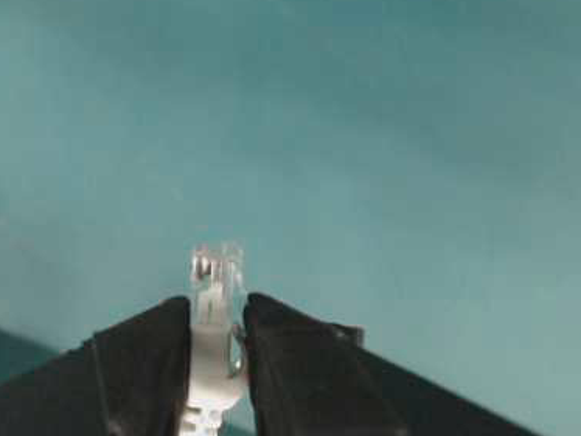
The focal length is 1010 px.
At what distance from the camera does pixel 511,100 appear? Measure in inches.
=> Approximately 8.7 inches.
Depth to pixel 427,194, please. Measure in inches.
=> Approximately 8.7 inches.
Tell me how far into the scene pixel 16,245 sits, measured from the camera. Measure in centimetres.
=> Approximately 22.7 centimetres.
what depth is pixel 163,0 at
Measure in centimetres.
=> Approximately 22.2 centimetres.
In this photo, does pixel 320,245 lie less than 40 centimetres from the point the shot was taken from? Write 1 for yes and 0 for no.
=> 1
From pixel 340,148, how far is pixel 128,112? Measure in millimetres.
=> Approximately 48 millimetres.
